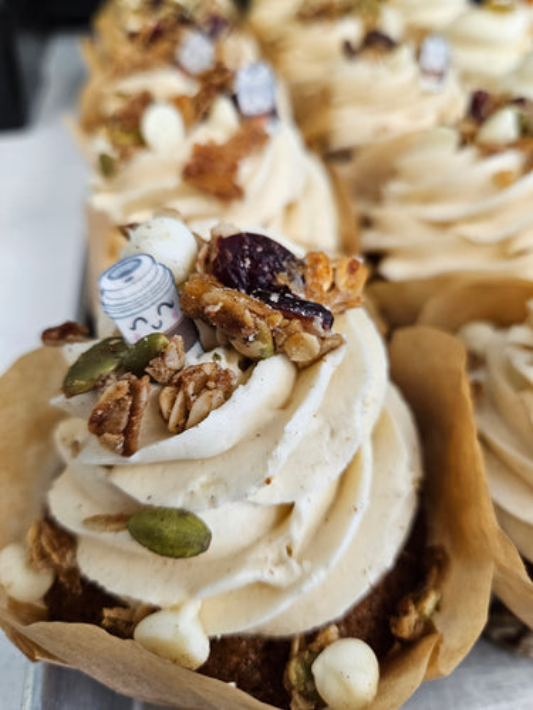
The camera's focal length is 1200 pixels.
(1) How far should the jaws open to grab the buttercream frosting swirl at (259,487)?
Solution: 0.055m
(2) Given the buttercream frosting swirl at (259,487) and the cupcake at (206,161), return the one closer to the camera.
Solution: the buttercream frosting swirl
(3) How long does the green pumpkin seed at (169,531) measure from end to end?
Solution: 0.012m
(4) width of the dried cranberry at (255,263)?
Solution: 0.009m
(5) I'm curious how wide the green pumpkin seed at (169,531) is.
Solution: 0.007m
